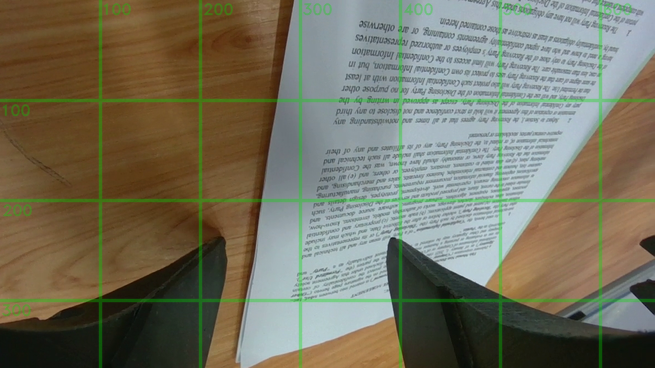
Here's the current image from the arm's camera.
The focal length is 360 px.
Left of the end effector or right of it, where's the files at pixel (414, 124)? right
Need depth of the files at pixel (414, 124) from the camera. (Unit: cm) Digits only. 15.4
